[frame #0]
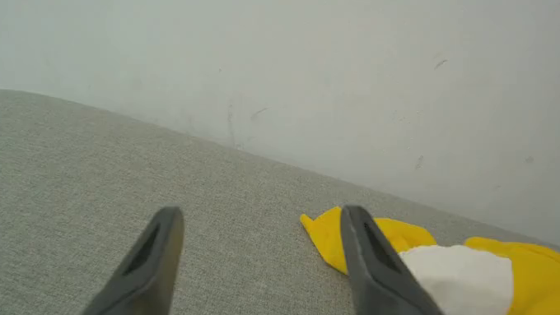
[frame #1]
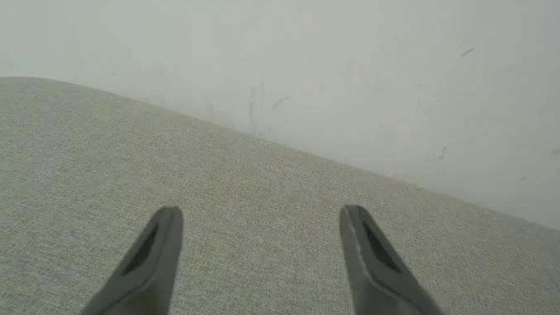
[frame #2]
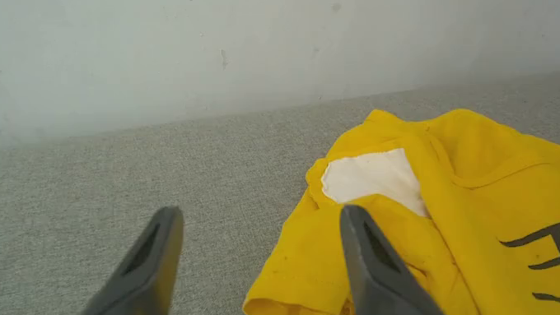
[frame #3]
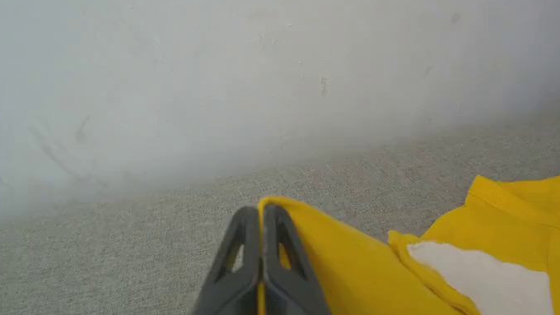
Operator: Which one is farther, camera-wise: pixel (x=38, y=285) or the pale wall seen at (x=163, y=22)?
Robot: The pale wall seen at (x=163, y=22)
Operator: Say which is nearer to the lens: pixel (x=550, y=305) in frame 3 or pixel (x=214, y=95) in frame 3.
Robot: Pixel (x=550, y=305) in frame 3
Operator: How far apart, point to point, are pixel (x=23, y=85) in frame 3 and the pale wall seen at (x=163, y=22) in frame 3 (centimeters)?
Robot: 13.4 centimetres
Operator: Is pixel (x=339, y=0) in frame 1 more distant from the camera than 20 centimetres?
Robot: Yes
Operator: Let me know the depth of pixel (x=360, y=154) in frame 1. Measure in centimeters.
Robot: 56.8 centimetres
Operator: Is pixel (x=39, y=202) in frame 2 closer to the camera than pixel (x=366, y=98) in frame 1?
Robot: Yes
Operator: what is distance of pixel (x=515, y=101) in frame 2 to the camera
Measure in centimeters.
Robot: 39.8 centimetres
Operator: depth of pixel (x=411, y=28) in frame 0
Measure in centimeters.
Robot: 47.5 centimetres
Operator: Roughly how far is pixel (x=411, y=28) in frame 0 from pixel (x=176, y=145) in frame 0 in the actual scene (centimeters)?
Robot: 29.7 centimetres
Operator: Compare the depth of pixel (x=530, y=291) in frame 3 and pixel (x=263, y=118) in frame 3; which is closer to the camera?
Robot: Pixel (x=530, y=291) in frame 3
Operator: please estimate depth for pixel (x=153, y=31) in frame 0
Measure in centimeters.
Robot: 53.7 centimetres
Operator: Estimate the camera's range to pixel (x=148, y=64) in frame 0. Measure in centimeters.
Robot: 56.0 centimetres
